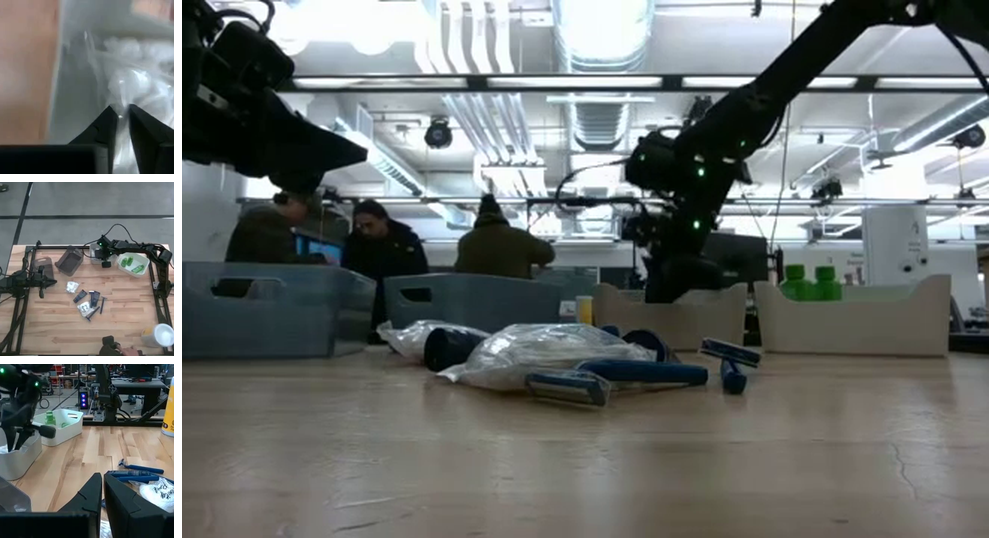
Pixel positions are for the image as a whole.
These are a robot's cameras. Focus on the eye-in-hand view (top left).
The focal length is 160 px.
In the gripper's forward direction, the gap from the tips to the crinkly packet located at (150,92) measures 0.026 m.
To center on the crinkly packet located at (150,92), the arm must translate right.
